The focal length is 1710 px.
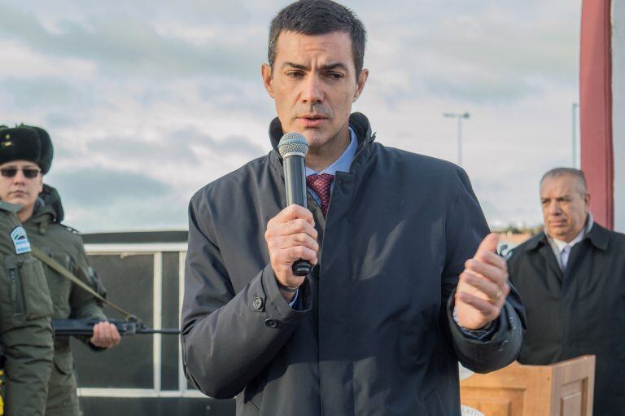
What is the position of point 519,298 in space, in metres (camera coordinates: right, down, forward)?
(0.55, 0.24, 4.56)

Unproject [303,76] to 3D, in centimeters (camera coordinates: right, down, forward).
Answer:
(-3, -36, 466)

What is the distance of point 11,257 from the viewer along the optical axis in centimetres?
874

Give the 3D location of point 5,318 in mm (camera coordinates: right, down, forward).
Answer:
(-1537, 554, 8578)

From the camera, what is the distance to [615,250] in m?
11.9

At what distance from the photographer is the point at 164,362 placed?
15.5m

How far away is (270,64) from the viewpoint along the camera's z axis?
498cm

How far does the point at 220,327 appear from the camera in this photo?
423cm

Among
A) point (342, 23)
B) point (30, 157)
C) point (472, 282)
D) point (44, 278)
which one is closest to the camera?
point (472, 282)

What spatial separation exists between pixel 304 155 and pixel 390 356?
55 cm

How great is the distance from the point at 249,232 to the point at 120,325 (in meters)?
7.72

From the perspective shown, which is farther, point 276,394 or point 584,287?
point 584,287

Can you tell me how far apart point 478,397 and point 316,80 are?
4.75 m

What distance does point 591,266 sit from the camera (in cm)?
1183

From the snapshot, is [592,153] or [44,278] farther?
[592,153]

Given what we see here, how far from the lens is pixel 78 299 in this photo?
11805 mm

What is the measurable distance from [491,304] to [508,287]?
53 millimetres

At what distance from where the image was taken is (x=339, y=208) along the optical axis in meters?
4.41

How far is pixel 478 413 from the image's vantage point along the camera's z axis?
8.91 meters

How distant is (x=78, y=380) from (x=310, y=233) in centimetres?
1228

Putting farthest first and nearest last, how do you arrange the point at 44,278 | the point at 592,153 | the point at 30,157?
the point at 592,153 > the point at 30,157 > the point at 44,278

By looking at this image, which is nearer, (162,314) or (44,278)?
(44,278)

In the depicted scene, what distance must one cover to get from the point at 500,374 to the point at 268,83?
4.18m
